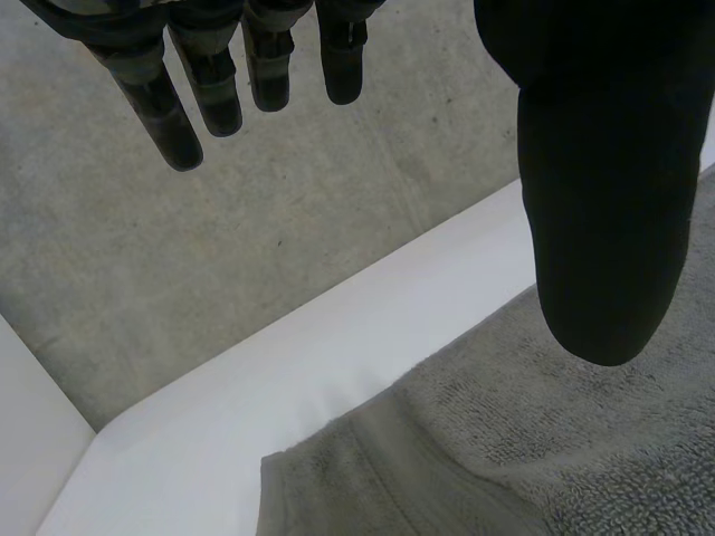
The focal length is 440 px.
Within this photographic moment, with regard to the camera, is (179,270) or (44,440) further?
(179,270)

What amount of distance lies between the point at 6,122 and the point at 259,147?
310 mm

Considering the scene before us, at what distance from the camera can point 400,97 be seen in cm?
67.4

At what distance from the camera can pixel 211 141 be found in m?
0.61

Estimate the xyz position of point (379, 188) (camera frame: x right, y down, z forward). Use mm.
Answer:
(32, -131, 685)

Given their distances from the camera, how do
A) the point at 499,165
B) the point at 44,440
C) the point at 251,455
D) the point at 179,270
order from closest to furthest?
the point at 251,455
the point at 44,440
the point at 179,270
the point at 499,165

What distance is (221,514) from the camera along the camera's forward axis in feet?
0.97

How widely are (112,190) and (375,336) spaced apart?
41.4cm

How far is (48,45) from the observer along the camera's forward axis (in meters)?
0.54

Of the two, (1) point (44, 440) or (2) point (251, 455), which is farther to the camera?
(1) point (44, 440)

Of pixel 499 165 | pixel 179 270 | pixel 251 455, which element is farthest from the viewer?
pixel 499 165

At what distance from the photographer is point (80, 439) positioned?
0.56 m

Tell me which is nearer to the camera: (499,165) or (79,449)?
(79,449)

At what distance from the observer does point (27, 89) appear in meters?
0.54

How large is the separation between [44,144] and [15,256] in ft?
0.49

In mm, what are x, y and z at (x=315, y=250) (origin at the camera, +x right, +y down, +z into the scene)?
(-65, -32, 671)

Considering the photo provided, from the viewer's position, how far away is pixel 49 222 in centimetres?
57.1

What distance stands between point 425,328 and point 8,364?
1.662 feet

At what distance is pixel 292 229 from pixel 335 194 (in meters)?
0.09

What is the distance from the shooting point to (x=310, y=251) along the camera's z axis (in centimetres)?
66.9

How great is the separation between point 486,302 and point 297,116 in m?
0.40

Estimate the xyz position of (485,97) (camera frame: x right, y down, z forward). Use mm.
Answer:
(207, -284, 711)

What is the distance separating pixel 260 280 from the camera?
2.151ft
